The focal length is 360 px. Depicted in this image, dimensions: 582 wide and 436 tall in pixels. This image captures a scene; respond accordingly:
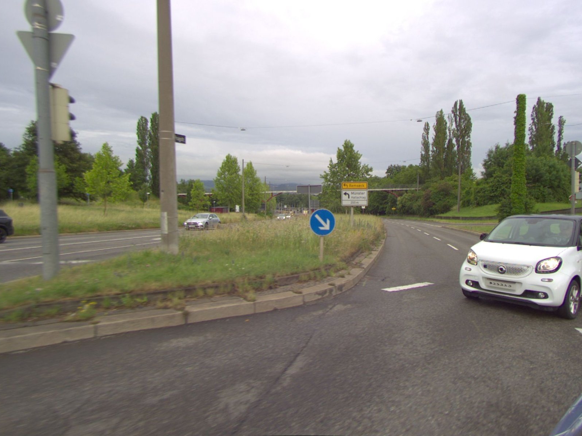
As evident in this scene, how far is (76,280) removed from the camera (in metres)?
5.36

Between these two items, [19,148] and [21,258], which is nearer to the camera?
[21,258]

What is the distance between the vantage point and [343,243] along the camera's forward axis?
962 cm

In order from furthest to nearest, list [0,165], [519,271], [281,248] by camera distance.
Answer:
1. [0,165]
2. [281,248]
3. [519,271]

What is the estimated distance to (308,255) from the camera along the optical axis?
8.63 meters

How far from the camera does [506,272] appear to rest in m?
5.56

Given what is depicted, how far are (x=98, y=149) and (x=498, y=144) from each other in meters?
59.3

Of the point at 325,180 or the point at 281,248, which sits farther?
the point at 325,180

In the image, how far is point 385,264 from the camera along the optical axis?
10234 mm

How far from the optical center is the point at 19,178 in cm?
5992

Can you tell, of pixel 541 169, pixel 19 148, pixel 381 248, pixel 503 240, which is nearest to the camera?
pixel 503 240

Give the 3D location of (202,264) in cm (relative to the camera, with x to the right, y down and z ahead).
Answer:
(-159, 81, 656)

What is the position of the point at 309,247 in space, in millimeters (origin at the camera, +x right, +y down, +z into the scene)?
(483, 759, 9592)

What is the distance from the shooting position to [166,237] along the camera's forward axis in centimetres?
872

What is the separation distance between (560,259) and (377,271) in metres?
4.09

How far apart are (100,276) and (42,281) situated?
0.71m

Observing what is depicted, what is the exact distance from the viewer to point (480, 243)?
20.6 feet

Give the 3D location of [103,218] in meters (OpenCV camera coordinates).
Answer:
(-14.79, 0.06, 29.07)

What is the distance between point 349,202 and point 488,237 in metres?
10.5

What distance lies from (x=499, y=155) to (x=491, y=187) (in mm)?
8246

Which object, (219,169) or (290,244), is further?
(219,169)

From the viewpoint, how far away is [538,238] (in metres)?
6.95

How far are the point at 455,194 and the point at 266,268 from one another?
70664mm
